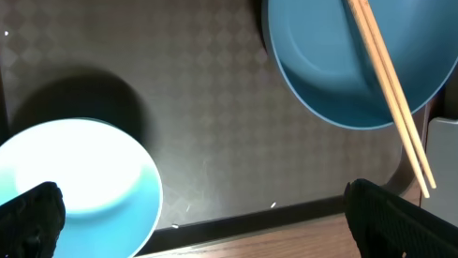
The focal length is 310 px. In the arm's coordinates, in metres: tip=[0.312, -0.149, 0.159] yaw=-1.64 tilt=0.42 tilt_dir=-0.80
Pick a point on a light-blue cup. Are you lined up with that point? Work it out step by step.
Light-blue cup: at (75, 153)
Spot straight below the gripper: (143, 101)
Offset right in the image ≈ -0.054 m
Offset up in the image ≈ -0.039 m
Image right, in the arm's axes = (cos(yaw), sin(yaw)) = (cos(-1.64), sin(-1.64)) = (-0.069, -0.998)
Image up, in the arm's axes = (-sin(yaw), cos(yaw)) = (0.998, -0.069)
Move = offset right × image right + offset up × image up = -0.054 × (-0.069, -0.998) + (-0.039) × (0.998, -0.069) = (-0.035, 0.057) m
New position = tip + move = (0.312, -0.149) + (-0.035, 0.057) = (0.277, -0.092) m
Length of the move = √((-0.035)² + 0.057²) = 0.067 m
Lined up (within 0.02 m)? 0.067 ≥ 0.02, so no
